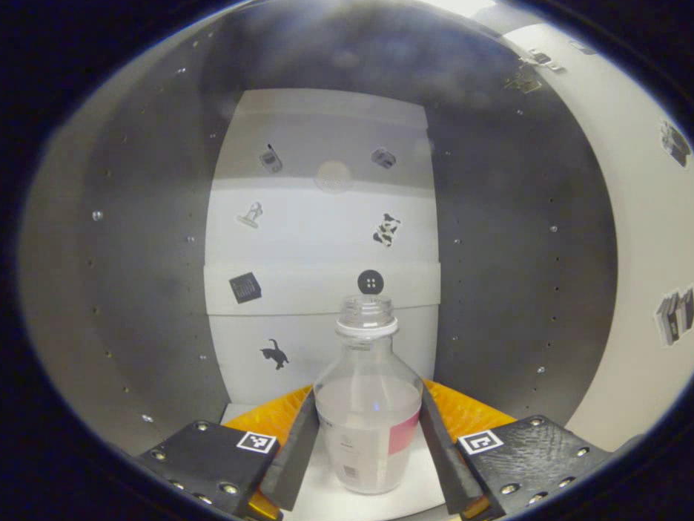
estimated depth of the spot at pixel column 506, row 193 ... 0.230 m
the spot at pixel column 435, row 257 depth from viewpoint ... 0.383 m
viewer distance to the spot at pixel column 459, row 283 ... 0.331 m
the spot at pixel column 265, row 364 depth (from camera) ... 0.314 m
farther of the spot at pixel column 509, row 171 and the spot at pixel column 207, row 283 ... The spot at pixel column 207, row 283
